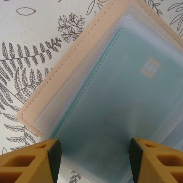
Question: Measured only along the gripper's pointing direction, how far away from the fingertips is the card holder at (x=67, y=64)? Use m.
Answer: About 0.027m along the axis.

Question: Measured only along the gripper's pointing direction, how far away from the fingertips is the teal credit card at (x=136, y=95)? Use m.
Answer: About 0.013m along the axis.

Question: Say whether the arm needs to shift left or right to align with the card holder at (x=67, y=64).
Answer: Left, I think.

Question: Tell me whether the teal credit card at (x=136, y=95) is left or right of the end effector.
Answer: Right for the teal credit card at (x=136, y=95).

